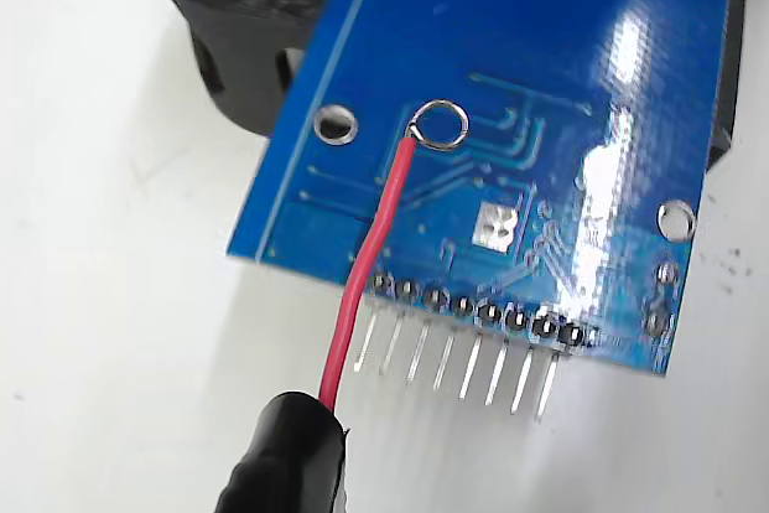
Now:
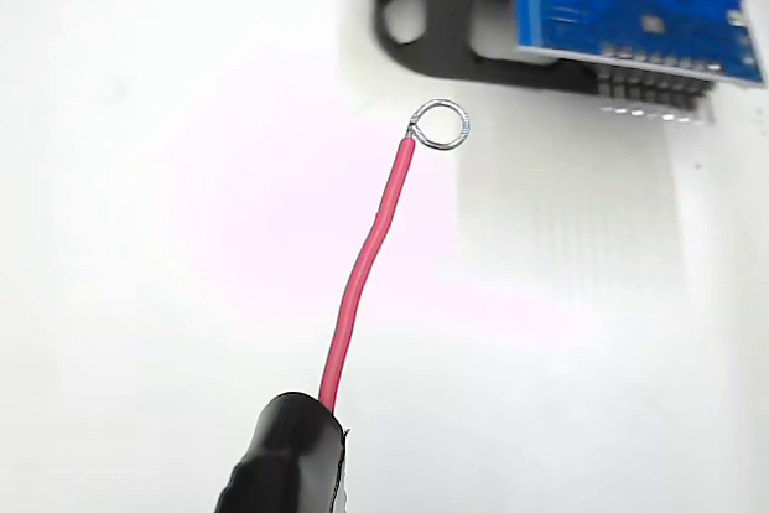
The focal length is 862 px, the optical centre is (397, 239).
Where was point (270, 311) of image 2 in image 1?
[0, 444]
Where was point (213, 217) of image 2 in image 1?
out of view
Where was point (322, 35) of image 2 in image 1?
[134, 47]
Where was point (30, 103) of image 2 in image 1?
out of view
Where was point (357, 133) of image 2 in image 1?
[133, 213]
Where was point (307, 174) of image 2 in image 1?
[64, 267]
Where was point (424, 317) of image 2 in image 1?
[155, 497]
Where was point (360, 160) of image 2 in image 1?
[127, 257]
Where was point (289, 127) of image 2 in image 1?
[60, 191]
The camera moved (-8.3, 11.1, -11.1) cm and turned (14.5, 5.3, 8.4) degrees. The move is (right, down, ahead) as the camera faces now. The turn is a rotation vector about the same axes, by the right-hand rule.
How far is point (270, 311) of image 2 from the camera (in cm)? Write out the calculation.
In image 1: (0, 444)
Lens distortion: too large to triangulate
Depth ≈ 30.4 cm
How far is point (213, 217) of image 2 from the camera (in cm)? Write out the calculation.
In image 1: out of view, so can't triangulate
Depth ≈ 32.5 cm
